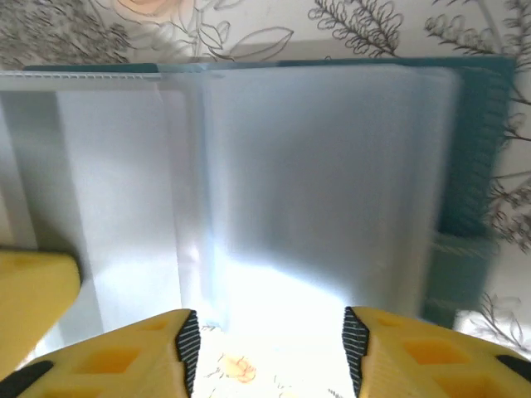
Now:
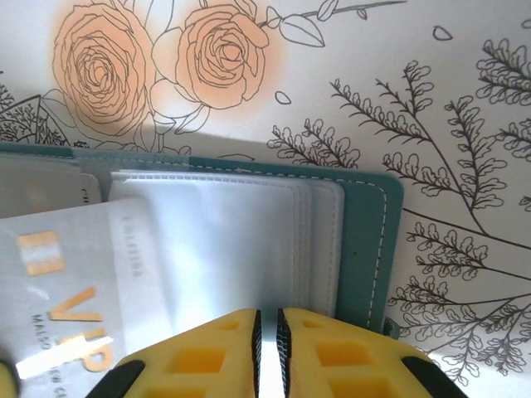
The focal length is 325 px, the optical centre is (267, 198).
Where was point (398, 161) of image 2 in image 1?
[441, 25]
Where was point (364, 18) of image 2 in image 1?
out of view
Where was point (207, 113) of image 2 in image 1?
out of view
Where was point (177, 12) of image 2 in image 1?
out of view
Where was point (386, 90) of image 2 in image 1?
out of view
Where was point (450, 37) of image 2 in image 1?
out of view
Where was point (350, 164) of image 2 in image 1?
[391, 31]
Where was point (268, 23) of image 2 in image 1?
out of view
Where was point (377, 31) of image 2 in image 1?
out of view
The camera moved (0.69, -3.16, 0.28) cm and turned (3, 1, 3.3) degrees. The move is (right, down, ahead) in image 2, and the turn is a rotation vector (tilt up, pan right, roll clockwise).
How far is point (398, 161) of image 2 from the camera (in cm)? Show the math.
Same point in image 1: (441, 25)
Lens distortion: small
With the camera's turn undone = (441, 25) rotated by (-3, -1, -3.3) degrees = (420, 39)
Parallax in y = 39 - 161 = -122 px
Pixels from centre = 39 - 198 = -159 px
Depth = (focal length × move down - pixels from centre × move ahead) / parallax = (325 × (-3.16) - (-159) × 0.28) / (-122) = (-1027 - (-44.52)) / (-122) = -982.48 / (-122) = 8.1 cm
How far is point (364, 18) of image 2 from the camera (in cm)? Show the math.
Same point in image 1: out of view, so can't triangulate
Depth ≈ 7.2 cm
